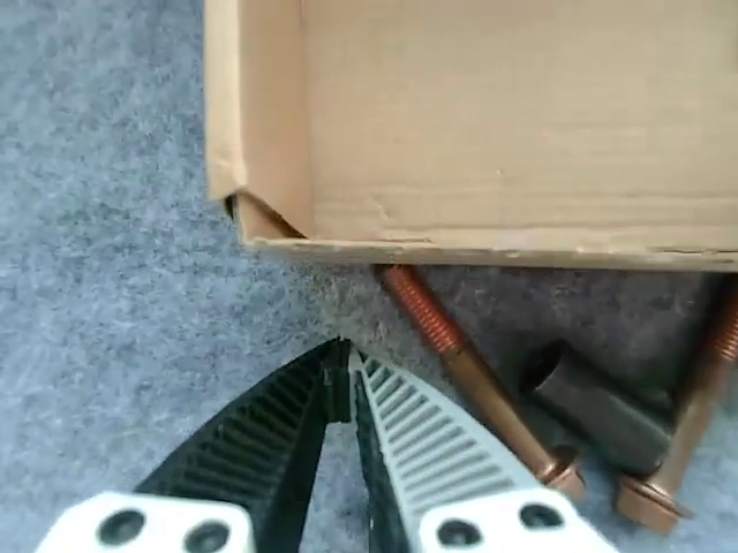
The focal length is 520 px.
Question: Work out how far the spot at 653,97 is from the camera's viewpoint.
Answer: 13.2 cm or so.

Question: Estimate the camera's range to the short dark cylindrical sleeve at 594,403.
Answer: The depth is 12.4 cm.

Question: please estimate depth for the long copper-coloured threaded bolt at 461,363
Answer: 12.9 cm from the camera.

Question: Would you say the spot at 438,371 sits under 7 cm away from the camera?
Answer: nope

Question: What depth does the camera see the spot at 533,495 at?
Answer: The depth is 7.7 cm.

